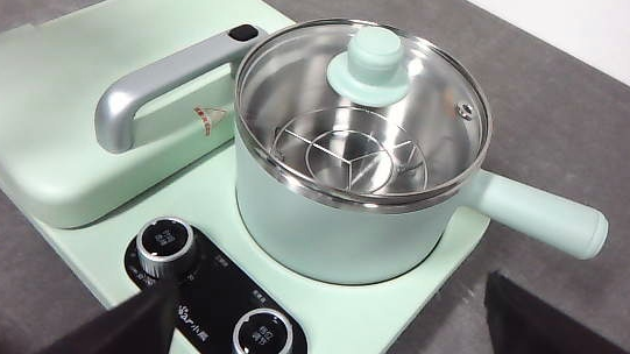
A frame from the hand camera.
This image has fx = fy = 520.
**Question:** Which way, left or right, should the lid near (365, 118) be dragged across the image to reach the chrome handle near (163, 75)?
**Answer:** Left.

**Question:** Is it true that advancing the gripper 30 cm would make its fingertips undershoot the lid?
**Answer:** No.

